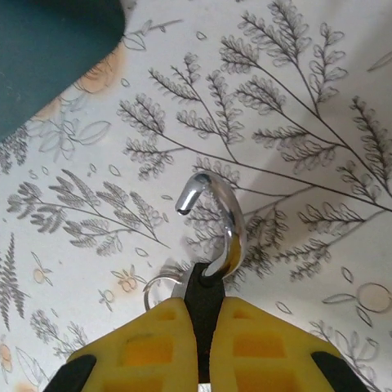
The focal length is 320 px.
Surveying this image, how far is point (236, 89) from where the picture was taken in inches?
4.25

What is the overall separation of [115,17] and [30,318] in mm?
162

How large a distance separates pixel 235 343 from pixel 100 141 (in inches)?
4.12

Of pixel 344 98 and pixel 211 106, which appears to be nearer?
pixel 344 98

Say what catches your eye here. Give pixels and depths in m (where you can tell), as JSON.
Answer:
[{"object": "padlock", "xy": [202, 285], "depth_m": 0.093}, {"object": "thin wire ring", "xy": [154, 287]}]

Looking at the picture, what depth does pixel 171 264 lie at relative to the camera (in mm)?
128

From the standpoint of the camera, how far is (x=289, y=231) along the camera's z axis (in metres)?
0.103

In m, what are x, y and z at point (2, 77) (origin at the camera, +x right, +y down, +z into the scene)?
(-0.075, -0.046, 0.123)

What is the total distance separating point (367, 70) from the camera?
8.8cm

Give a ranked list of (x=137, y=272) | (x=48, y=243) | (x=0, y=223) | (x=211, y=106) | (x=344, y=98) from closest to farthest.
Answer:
1. (x=344, y=98)
2. (x=211, y=106)
3. (x=137, y=272)
4. (x=48, y=243)
5. (x=0, y=223)

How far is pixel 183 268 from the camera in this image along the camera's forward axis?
0.409ft

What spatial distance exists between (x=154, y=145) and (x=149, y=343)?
7.7cm

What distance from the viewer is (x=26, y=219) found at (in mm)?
174

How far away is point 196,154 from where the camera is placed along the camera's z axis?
11.8 centimetres

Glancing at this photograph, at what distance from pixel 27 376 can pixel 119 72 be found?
18.0 centimetres

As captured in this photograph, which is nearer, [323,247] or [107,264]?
[323,247]

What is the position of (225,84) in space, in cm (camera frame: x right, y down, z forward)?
(1.0, -3.8, 11.0)

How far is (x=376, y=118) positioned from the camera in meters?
0.088
